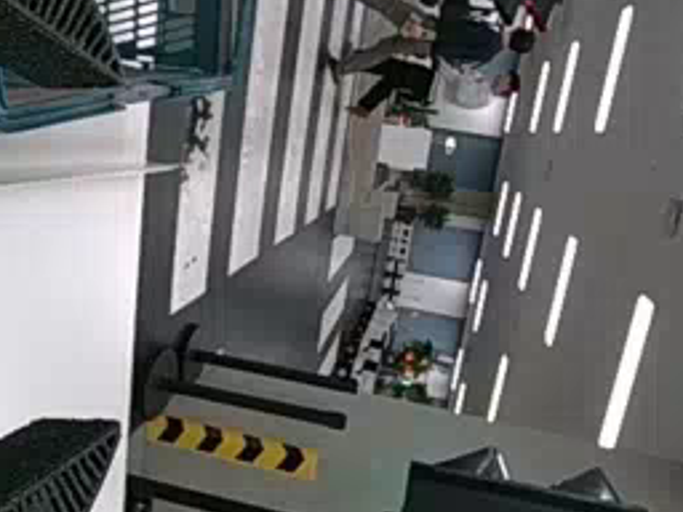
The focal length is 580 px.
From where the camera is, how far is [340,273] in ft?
25.959

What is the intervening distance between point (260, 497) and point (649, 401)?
103.70 inches

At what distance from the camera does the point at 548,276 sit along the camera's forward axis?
7140 millimetres

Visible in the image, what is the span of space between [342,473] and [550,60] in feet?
29.913

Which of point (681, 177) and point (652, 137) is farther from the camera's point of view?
point (652, 137)

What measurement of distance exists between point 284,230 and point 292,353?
1.554 m

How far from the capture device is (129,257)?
2.263ft

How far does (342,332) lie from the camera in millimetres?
9305

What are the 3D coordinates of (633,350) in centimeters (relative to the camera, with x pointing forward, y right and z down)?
(407.3, 205.7, 66.8)

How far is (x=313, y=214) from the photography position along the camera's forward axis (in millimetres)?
5490

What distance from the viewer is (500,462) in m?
1.960

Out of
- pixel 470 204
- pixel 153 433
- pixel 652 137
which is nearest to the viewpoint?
pixel 153 433

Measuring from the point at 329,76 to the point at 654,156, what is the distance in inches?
107.08

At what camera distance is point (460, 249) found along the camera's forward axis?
14234mm

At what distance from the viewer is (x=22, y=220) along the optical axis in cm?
49.6

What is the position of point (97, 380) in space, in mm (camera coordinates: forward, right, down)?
(666, -282, 144)

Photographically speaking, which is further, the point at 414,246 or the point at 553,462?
the point at 414,246

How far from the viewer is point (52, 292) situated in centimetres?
55.7

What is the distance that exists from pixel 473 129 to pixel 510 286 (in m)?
5.643

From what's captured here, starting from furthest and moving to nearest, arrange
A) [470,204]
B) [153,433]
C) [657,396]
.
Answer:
[470,204] > [657,396] > [153,433]

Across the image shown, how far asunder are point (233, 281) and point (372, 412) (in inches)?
45.07

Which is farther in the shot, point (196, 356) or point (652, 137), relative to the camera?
point (652, 137)

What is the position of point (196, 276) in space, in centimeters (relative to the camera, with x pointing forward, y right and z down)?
(290.7, -73.1, 10.0)
